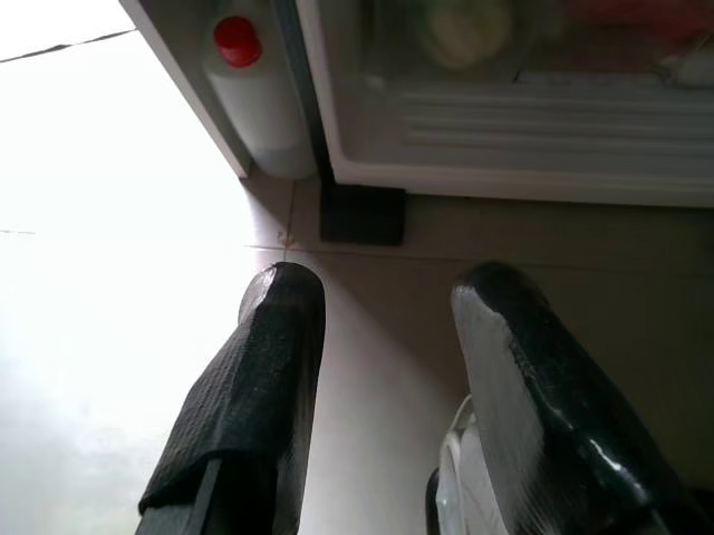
the red cap at (237, 41) distance from the point at (275, 212): 26 centimetres
the point at (63, 171) vs the red cap at (237, 41) farther: the point at (63, 171)
further back: the point at (30, 279) or the point at (331, 116): the point at (30, 279)
farther target (the point at (308, 99), the point at (275, 212)): the point at (275, 212)
the point at (335, 453) distance from viewpoint: 54 centimetres
the point at (103, 118) depth value: 72 centimetres
